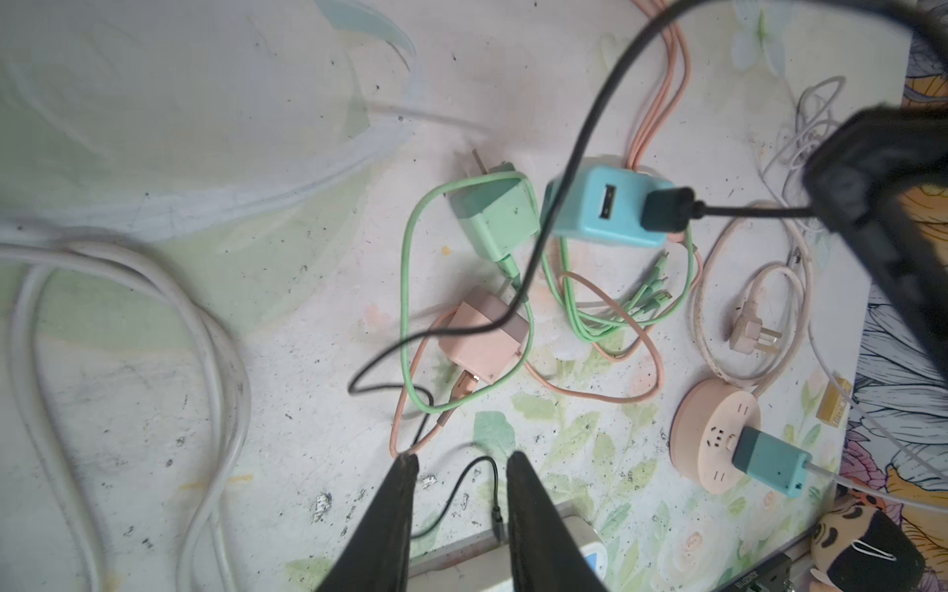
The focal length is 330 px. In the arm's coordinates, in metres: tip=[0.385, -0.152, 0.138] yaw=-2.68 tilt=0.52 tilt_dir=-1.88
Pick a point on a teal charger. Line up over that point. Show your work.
Teal charger: at (600, 214)
Where the gripper would land: (383, 352)
Error right in the image ≈ 0.081 m
Error up in the image ≈ 0.075 m
Image right, in the arm's axes = (cos(yaw), sin(yaw)) = (cos(-2.68), sin(-2.68)) = (-0.895, -0.445)
Image up, in the arm's axes = (-sin(yaw), cos(yaw)) = (0.445, -0.895)
Move = error right · image right + error up · image up = 0.081 · (-0.895, -0.445) + 0.075 · (0.445, -0.895) = (-0.039, -0.103) m
New position = tip + move = (0.385, -0.152) + (-0.039, -0.103) = (0.346, -0.255) m
Length of the move = √((-0.039)² + (-0.103)²) = 0.110 m
Lined up before moving (within 0.02 m)? 0.110 ≥ 0.02, so no
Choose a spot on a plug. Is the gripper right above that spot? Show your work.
Plug: at (768, 459)
Where the gripper would land: (383, 352)
Error right in the image ≈ 0.344 m
Error up in the image ≈ -0.123 m
Image right, in the arm's axes = (cos(yaw), sin(yaw)) = (cos(-2.68), sin(-2.68)) = (-0.895, -0.445)
Image up, in the arm's axes = (-sin(yaw), cos(yaw)) = (0.445, -0.895)
Move = error right · image right + error up · image up = 0.344 · (-0.895, -0.445) + (-0.123) · (0.445, -0.895) = (-0.363, -0.043) m
New position = tip + move = (0.385, -0.152) + (-0.363, -0.043) = (0.022, -0.195) m
Length of the move = √((-0.363)² + (-0.043)²) = 0.366 m
Lined up (within 0.02 m)? 0.366 ≥ 0.02, so no
